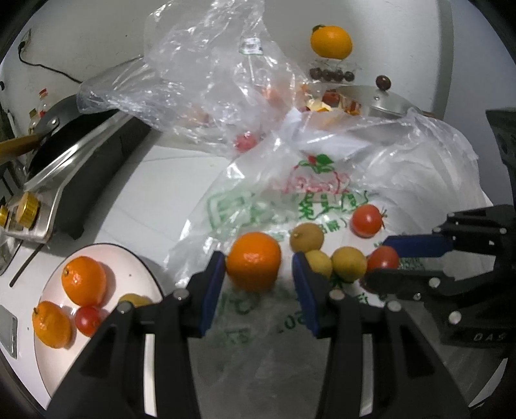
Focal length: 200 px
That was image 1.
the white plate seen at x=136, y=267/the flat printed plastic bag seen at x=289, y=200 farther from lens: the flat printed plastic bag
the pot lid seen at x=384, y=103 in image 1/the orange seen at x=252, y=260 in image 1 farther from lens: the pot lid
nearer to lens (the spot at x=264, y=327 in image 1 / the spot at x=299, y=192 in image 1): the spot at x=264, y=327 in image 1
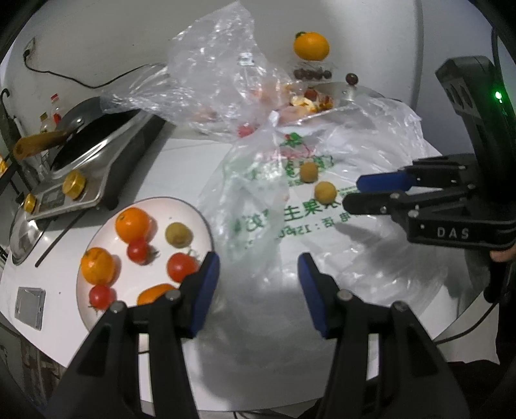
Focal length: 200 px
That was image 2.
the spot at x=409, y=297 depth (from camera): 0.130m
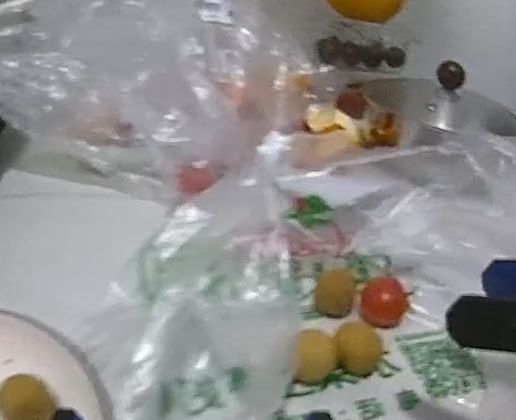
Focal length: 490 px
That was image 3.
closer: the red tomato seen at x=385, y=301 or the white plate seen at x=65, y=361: the white plate
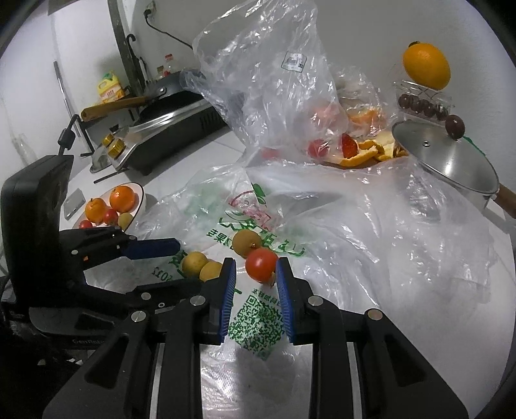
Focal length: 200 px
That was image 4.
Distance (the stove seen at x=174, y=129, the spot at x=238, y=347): 0.373m
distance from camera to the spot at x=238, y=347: 0.124m
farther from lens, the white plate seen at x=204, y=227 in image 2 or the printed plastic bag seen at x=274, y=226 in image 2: the printed plastic bag
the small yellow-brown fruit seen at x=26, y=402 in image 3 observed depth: 0.170m
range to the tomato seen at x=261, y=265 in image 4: 0.152m
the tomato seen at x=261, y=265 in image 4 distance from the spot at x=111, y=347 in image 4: 0.122m
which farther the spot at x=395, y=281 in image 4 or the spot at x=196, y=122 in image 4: the spot at x=196, y=122 in image 4
